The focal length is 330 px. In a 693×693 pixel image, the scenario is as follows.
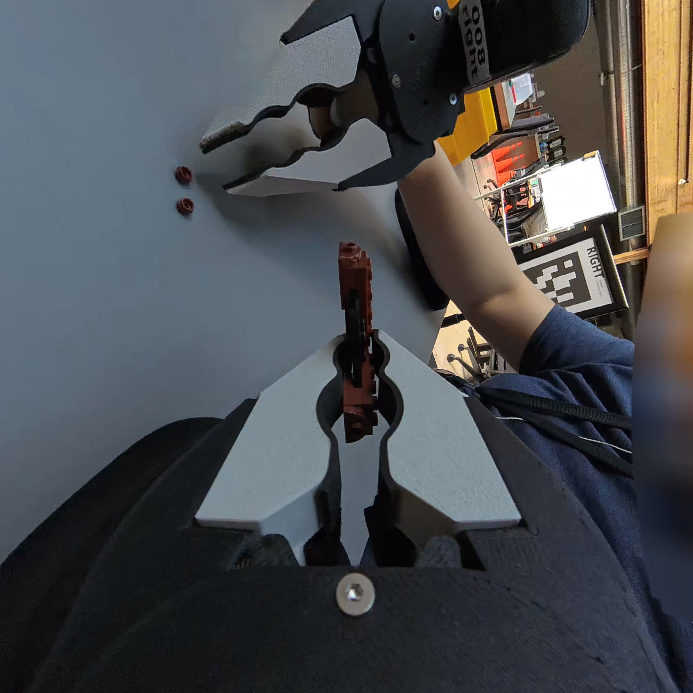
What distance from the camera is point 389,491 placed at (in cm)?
6.9

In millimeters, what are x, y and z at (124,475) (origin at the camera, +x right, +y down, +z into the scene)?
(-84, 50, 128)

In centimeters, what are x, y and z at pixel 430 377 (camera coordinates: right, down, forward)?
(2.7, 1.0, 10.3)

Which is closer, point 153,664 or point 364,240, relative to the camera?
point 153,664

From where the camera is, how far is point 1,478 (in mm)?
112

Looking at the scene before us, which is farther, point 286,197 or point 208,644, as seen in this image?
point 286,197

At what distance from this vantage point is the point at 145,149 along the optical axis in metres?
0.175

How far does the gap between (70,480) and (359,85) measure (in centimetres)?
24.8

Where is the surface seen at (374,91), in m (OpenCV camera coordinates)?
(0.018, -0.152, 0.207)

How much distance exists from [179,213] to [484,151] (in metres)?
3.079

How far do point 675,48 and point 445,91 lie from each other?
7.596 m

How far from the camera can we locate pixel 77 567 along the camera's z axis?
0.108 metres

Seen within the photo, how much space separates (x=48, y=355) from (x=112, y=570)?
0.105 m

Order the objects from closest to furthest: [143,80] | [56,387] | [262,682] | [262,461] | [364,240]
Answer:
1. [262,682]
2. [262,461]
3. [56,387]
4. [143,80]
5. [364,240]

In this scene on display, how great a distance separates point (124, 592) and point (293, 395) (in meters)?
0.054

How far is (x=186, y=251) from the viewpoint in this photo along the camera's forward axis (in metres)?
0.182

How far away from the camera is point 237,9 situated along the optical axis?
0.822 feet

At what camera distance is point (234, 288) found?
7.97 inches

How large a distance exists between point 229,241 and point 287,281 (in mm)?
48

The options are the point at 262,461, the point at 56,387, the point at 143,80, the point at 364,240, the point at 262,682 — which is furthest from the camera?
the point at 364,240

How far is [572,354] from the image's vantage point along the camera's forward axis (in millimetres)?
392

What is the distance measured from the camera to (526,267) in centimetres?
98.0
